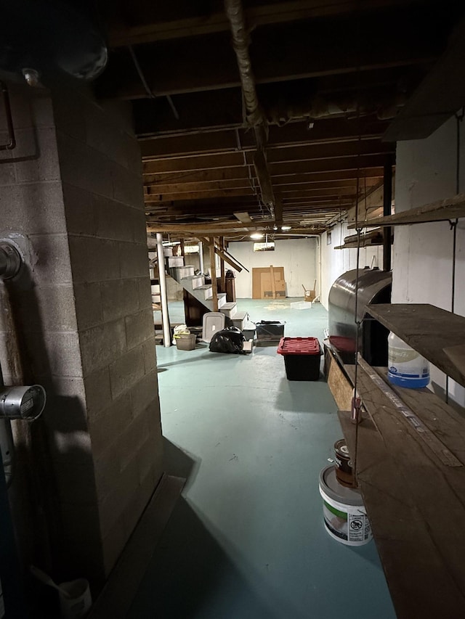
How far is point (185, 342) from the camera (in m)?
5.168
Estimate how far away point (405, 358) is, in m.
1.396
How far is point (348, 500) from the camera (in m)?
1.584
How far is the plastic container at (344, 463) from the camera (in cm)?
164.6
